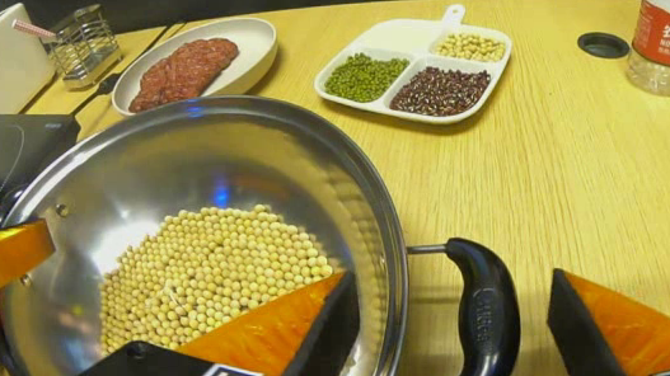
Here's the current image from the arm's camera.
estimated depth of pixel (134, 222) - 29.0 cm
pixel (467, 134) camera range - 30.6 cm
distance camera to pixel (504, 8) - 45.1 cm
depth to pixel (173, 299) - 24.3 cm
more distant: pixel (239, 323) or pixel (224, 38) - pixel (224, 38)
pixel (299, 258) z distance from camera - 24.4 cm
